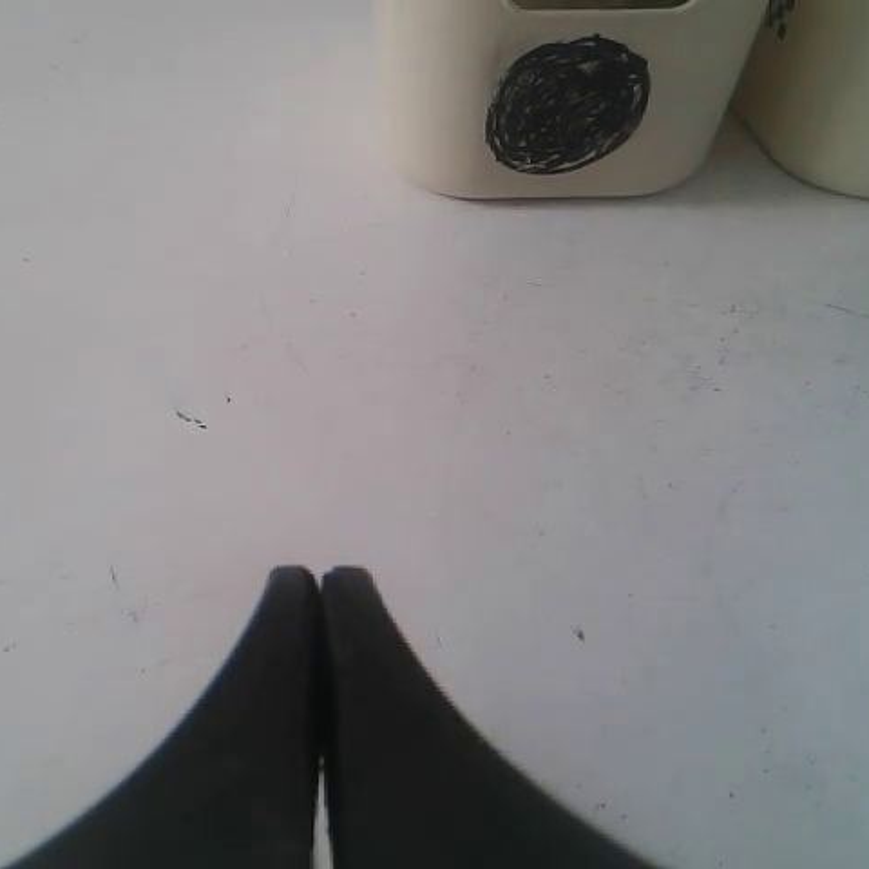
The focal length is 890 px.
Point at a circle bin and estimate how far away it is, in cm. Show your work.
Position in the image: (562, 102)
Endpoints: (382, 98), (728, 98)
Size in the image = 728 - 382 = 346 px
Physical size ≈ 15.1 cm
Depth = focal length · physical size / size in the image = 890 · 15.1 / 346 = 38.8 cm
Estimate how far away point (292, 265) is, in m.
0.392
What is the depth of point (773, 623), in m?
0.257
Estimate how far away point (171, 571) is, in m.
0.273
